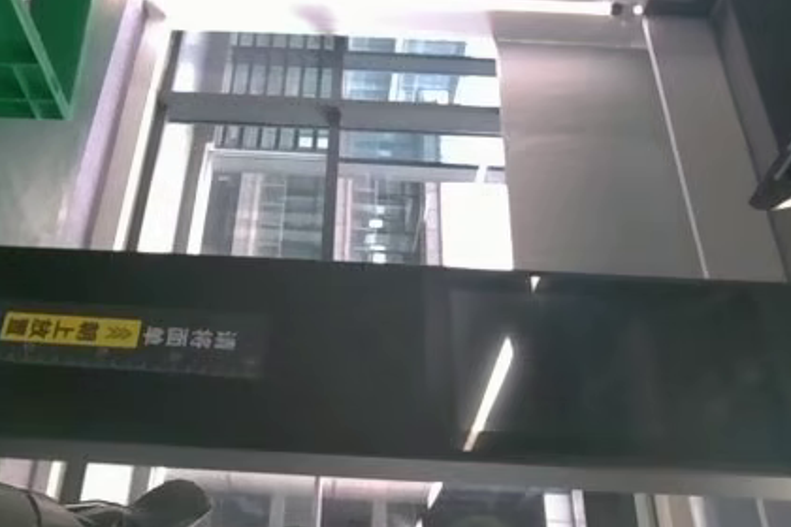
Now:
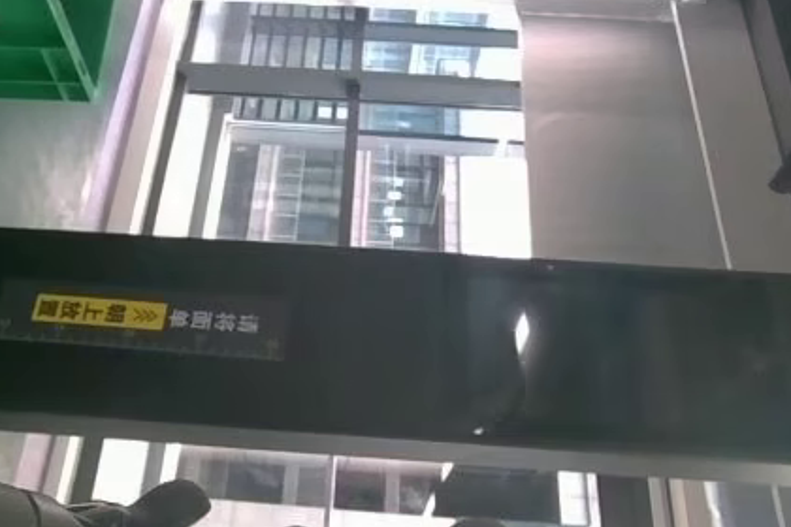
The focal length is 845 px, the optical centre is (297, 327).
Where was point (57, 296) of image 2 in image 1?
[26, 314]
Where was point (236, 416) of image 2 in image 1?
[213, 436]
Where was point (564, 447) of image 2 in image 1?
[551, 462]
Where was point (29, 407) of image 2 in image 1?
[1, 431]
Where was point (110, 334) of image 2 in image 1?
[82, 353]
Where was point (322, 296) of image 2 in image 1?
[301, 312]
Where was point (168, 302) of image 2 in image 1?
[142, 319]
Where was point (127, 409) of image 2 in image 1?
[103, 431]
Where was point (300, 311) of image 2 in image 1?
[278, 327]
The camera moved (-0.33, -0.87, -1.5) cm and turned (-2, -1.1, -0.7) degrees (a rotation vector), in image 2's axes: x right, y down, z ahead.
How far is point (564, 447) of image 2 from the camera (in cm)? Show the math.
Match in image 1: (551, 462)
Lens distortion: small
Without the rotation = (551, 462) rotated by (2, 1.1, 0.7) degrees = (566, 436)
Disparity in y = 436 - 447 = -11 px
Pixels from centre = 436 - 327 = 109 px
Depth = (focal length · move down - pixels from centre · move ahead) / disparity = (845 · (-0.87) - 109 · (-1.5)) / (-11) = (-735.15 - (-163.5)) / (-11) = -571.65 / (-11) = 52.0 cm
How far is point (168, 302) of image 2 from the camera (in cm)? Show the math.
Match in image 1: (142, 319)
Lens distortion: small
Without the rotation = (142, 319) rotated by (2, 1.1, 0.7) degrees = (159, 288)
Disparity in y = 288 - 302 = -14 px
Pixels from centre = 288 - 327 = -39 px
Depth = (focal length · move down - pixels from centre · move ahead) / disparity = (845 · (-0.87) - (-39) · (-1.5)) / (-14) = (-735.15 - 58.5) / (-14) = -793.65 / (-14) = 56.7 cm
